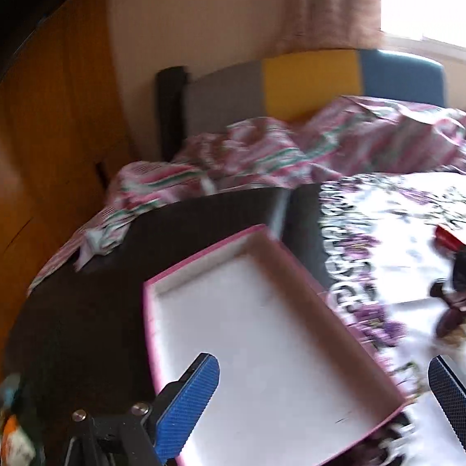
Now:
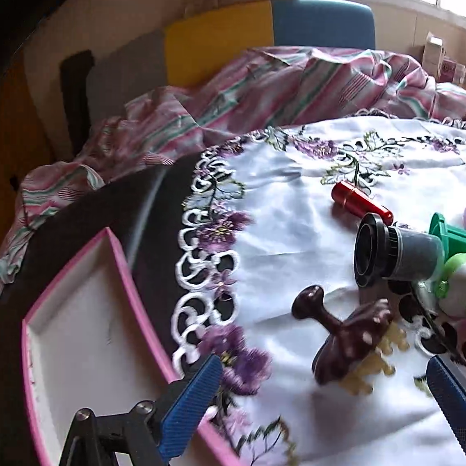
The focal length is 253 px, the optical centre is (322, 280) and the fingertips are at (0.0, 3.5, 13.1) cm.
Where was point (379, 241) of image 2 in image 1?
out of view
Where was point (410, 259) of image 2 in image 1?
out of view
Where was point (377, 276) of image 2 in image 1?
out of view
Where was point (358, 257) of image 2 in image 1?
[455, 272]
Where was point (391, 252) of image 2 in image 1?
out of view
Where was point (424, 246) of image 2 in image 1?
out of view
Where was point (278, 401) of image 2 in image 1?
[411, 351]
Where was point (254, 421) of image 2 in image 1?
[396, 362]
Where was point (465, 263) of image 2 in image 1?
out of view
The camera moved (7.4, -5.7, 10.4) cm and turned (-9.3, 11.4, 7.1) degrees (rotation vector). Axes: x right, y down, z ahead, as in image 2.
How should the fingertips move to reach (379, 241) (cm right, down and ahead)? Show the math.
In image 1: out of view, so can't triangulate
Estimated depth ~ 17.8 cm
Right of the camera = (x - centre x) * depth / focal length = (379 - 322) * 17.8 / 253 = 4.0 cm
Down from the camera = (y - centre y) * depth / focal length = (241 - 280) * 17.8 / 253 = -2.7 cm
Offset = (right, down, depth) - fingertips = (4.0, -2.7, 17.8) - (0.0, 3.5, 13.1) = (4.0, -6.2, 4.7) cm
If I closed now, would that point be between the fingertips? no
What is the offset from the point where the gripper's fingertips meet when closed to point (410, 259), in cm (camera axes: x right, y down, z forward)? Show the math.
In image 1: out of view, so can't triangulate
Estimated depth ~ 18.2 cm
Right of the camera ~ 6.6 cm
Down from the camera ~ -1.6 cm
Offset = (right, down, depth) - fingertips = (6.6, -1.6, 18.2) - (0.0, 3.5, 13.1) = (6.6, -5.1, 5.1) cm
If I closed now, would that point be between the fingertips? no
